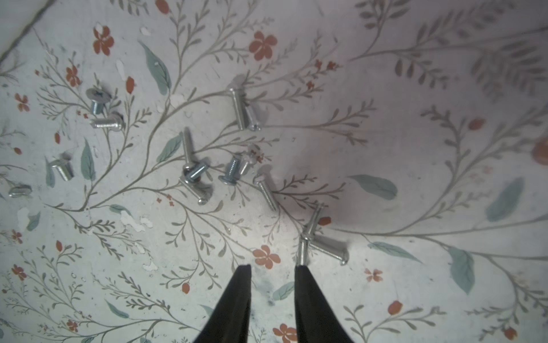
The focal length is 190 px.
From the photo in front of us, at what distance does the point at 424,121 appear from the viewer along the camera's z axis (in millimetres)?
96

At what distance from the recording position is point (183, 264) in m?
0.154

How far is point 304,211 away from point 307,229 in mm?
11

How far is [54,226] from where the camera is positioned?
0.580ft

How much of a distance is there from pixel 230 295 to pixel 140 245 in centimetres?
12.8

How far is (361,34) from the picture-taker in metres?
0.093

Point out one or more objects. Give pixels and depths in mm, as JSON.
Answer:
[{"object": "screws", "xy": [240, 109], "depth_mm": 110}, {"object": "desktop", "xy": [415, 89], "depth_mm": 94}]

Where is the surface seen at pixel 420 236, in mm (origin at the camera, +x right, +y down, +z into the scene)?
(86, 37, 110)

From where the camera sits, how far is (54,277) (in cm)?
19.5

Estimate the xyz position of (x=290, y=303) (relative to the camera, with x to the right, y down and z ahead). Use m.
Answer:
(0.014, 0.093, 0.141)

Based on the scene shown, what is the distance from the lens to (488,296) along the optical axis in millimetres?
110

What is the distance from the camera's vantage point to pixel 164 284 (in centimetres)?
16.4

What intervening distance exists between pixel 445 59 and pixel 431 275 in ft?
0.363

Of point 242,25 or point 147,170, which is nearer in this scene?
point 242,25

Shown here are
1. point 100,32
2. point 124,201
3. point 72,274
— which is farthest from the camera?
point 72,274

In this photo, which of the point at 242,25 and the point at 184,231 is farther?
the point at 184,231

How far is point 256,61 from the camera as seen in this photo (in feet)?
0.349

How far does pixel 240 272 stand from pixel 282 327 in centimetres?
9.6
